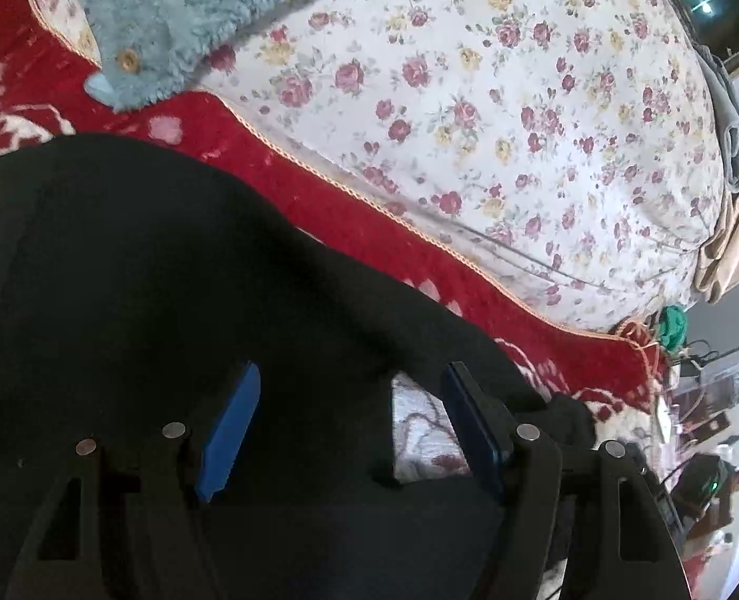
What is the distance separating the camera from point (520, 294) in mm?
425

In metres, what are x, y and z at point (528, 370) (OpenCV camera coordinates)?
(0.193, 0.086, 0.355)

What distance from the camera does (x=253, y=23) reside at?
0.181 metres

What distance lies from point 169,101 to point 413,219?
0.269 m

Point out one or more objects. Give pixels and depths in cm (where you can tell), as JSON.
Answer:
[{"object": "red-bordered blanket", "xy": [333, 197], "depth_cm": 28.6}, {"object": "black pants", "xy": [153, 272]}]

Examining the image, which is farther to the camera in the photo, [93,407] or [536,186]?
[536,186]

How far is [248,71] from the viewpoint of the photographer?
219 mm

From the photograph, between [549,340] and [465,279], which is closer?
[465,279]

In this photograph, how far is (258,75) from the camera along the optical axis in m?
0.223

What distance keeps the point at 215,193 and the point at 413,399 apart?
0.629 ft

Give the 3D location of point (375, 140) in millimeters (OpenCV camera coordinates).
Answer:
(7, -148, 276)

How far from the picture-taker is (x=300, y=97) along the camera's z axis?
24.2 centimetres

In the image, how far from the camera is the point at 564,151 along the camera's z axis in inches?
12.37

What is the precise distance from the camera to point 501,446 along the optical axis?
0.251ft

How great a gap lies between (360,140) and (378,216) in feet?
0.254

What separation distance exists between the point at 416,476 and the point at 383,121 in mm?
292

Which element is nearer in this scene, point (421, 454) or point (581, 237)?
point (421, 454)

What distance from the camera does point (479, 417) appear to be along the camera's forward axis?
9.1 centimetres
